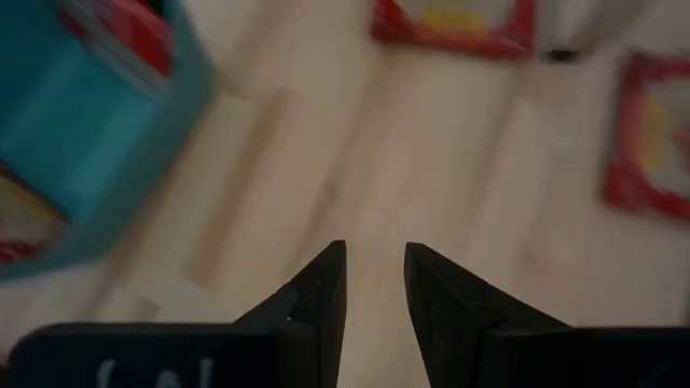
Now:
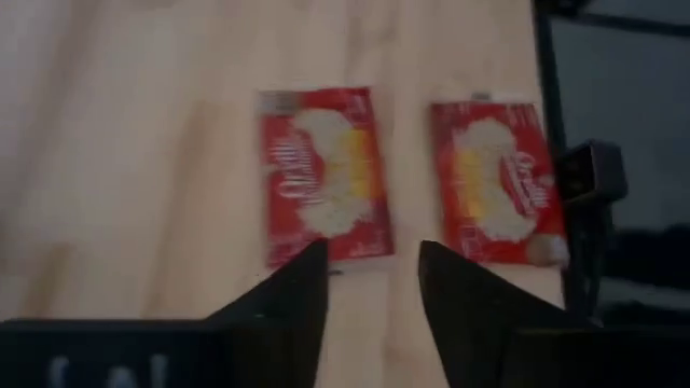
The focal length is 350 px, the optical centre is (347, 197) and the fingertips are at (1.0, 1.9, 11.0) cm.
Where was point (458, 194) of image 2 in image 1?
[633, 144]
